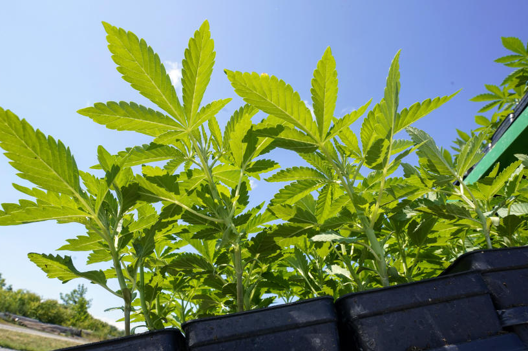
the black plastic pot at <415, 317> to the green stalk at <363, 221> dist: 2.9 inches
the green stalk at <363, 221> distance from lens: 11.1 inches
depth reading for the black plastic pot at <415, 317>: 9.5 inches
